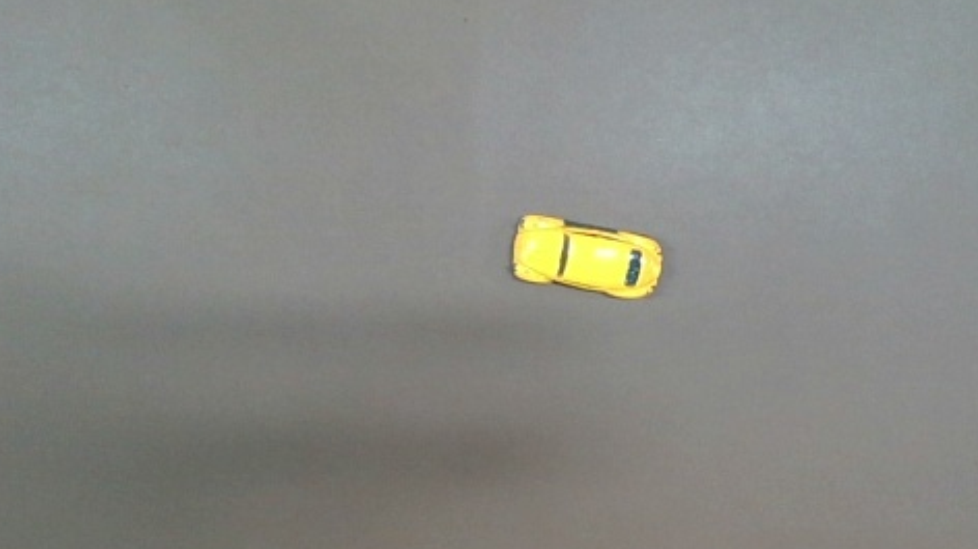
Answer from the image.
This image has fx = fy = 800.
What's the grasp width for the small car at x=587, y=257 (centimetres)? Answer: About 4.2 cm.
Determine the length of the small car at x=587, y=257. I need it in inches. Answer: Estimated 4.3 in.
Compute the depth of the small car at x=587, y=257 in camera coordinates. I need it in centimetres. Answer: I'd say 56.9 cm.
